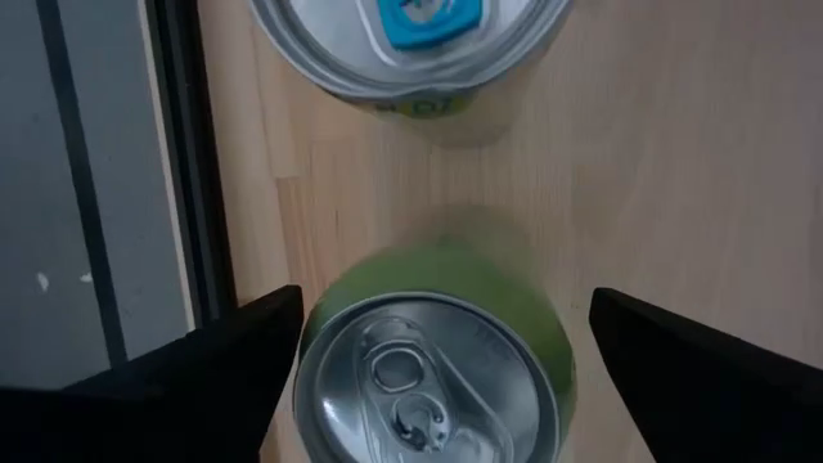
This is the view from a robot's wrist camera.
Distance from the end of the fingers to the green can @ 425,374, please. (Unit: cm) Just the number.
3.1
